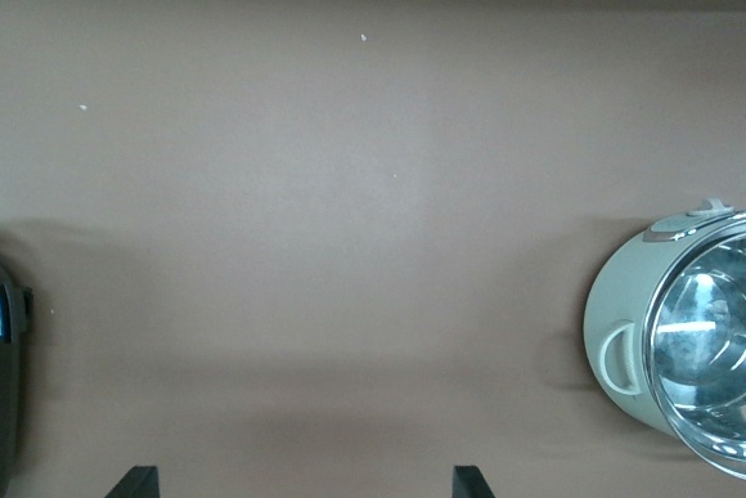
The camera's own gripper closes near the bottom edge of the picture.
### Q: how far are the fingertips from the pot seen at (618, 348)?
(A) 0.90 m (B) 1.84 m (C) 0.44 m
(C) 0.44 m

